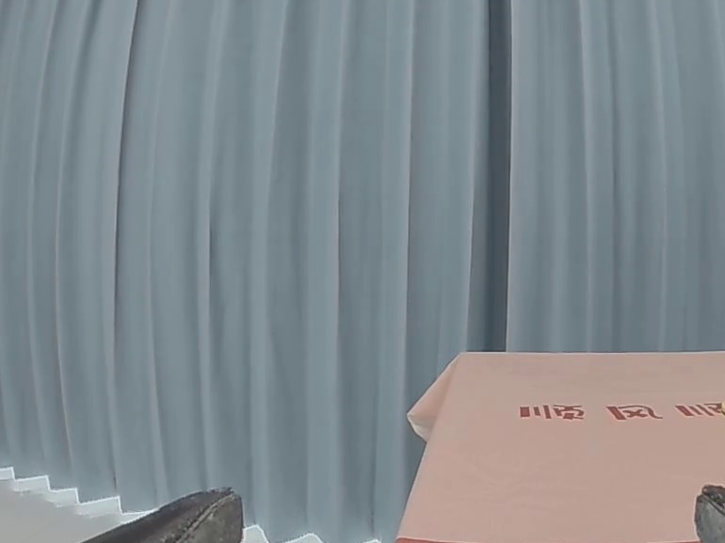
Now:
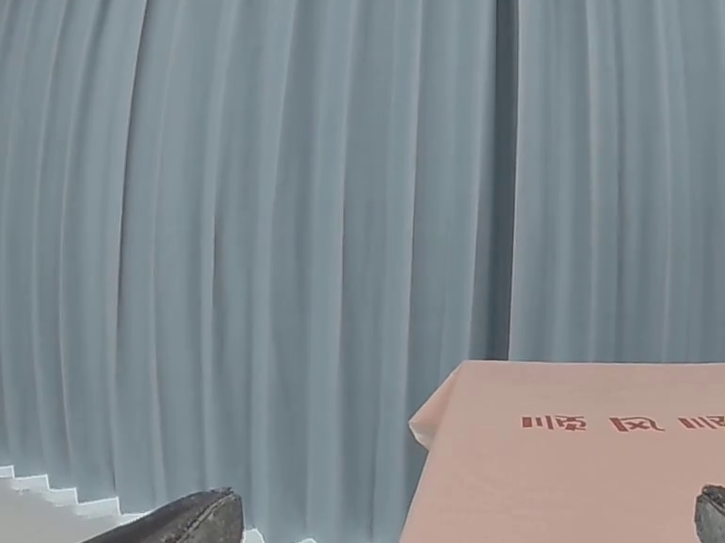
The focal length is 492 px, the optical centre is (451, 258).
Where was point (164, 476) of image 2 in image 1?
[165, 475]
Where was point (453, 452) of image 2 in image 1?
[451, 443]
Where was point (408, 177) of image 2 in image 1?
[402, 171]
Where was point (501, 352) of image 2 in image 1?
[499, 343]
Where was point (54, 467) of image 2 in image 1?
[54, 468]
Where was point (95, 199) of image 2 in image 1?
[90, 198]
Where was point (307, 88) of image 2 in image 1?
[300, 84]
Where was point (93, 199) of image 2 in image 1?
[88, 199]
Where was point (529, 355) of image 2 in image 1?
[527, 345]
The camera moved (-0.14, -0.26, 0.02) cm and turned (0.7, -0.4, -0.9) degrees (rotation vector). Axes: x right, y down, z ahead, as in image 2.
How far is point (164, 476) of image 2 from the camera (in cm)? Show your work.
Same point in image 1: (165, 475)
Lens distortion: too large to triangulate
Depth by eye: about 136.2 cm
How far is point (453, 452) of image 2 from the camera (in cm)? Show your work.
Same point in image 1: (451, 443)
Lens distortion: too large to triangulate
Depth by eye: about 39.7 cm
